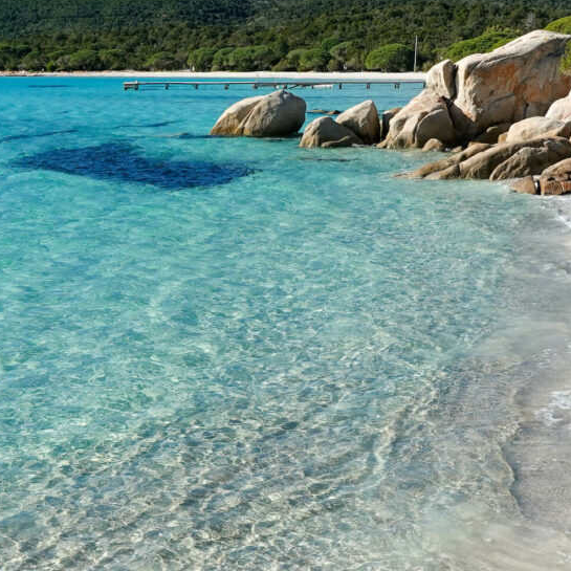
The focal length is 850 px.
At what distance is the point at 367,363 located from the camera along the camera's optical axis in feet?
27.3

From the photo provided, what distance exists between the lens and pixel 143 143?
1251 inches

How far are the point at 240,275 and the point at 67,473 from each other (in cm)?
616

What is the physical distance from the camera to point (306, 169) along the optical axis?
2382 centimetres

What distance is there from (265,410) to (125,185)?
15367mm

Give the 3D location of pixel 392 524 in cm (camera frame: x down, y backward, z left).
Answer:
(152, -532, -68)

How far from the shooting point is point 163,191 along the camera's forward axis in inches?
815

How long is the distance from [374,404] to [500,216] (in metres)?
9.96

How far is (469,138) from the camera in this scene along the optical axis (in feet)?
88.4

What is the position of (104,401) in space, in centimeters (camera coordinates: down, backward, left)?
(102, -746, 157)

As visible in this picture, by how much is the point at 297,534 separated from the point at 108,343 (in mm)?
4385

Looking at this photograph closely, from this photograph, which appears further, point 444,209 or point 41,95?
point 41,95

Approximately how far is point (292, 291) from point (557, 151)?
12656 millimetres

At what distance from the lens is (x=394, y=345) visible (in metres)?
8.83

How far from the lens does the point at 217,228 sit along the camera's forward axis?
51.8 feet

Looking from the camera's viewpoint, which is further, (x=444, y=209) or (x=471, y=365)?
(x=444, y=209)

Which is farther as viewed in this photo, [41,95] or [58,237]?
[41,95]

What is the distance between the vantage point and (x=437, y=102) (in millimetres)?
27276

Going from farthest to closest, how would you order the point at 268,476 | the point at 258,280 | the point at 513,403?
1. the point at 258,280
2. the point at 513,403
3. the point at 268,476

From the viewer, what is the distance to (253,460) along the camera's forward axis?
6313 mm

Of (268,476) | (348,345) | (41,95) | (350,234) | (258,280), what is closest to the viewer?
(268,476)

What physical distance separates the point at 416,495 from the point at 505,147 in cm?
1728

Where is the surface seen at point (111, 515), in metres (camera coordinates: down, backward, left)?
(1.51, -5.56, 1.13)
